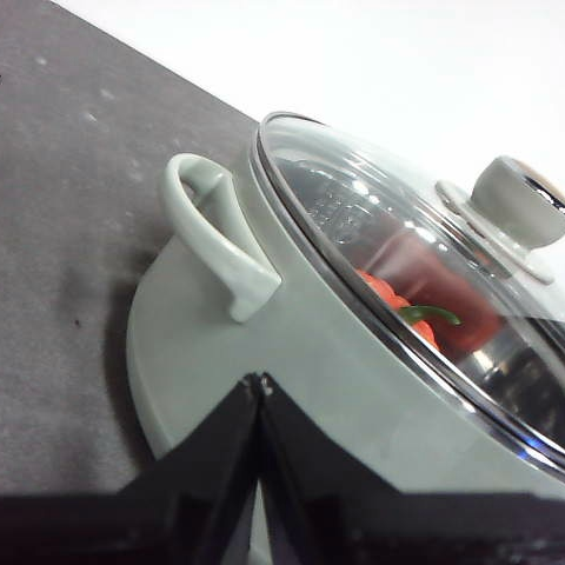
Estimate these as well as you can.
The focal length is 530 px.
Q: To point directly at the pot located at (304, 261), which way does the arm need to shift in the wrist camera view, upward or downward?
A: Up
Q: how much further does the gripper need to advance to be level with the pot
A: 6.3 cm
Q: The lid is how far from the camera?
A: 30.6 cm
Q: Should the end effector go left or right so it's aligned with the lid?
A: Right
